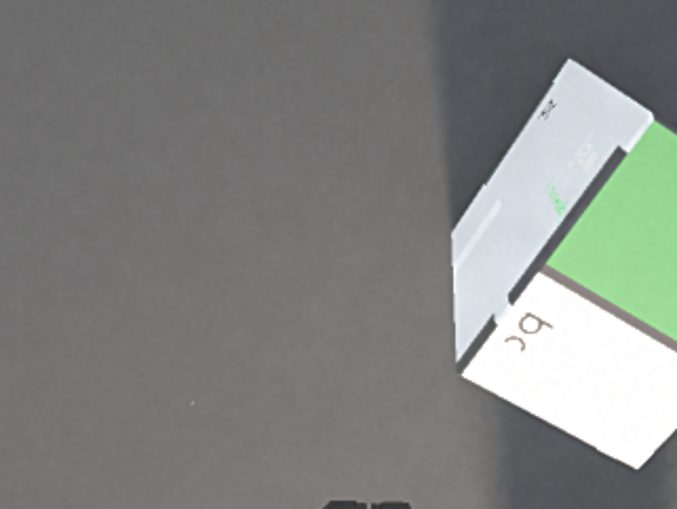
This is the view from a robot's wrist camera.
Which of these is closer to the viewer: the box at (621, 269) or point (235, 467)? The box at (621, 269)
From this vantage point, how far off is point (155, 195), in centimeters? 22.0 centimeters
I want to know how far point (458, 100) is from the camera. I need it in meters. 0.193 meters
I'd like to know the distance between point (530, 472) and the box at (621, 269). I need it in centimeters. 14.9 centimeters
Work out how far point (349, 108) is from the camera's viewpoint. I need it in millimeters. 199 millimeters
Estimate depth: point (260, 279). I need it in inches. 8.9 inches
